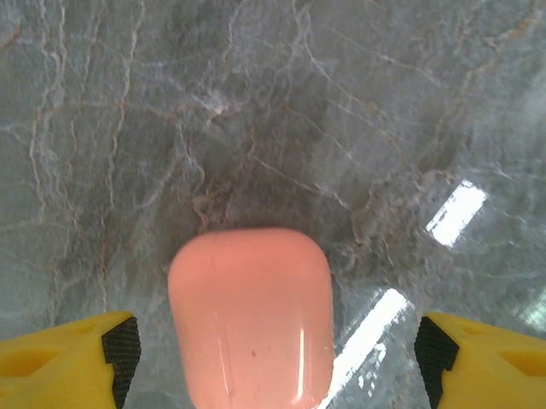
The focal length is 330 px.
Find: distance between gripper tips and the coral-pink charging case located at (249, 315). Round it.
About 0.01 m.
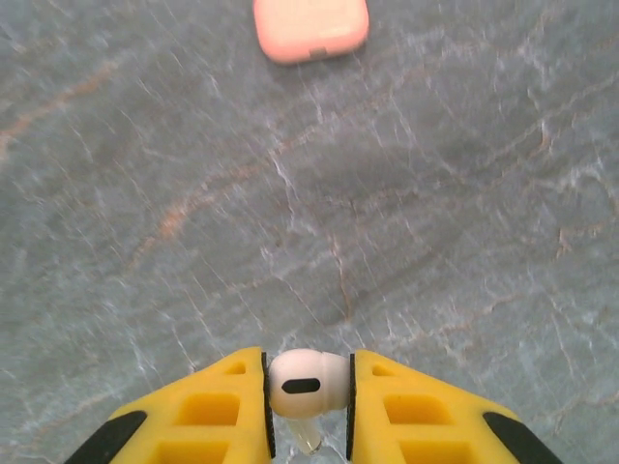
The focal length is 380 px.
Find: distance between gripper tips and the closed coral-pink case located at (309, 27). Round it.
About 0.17 m.
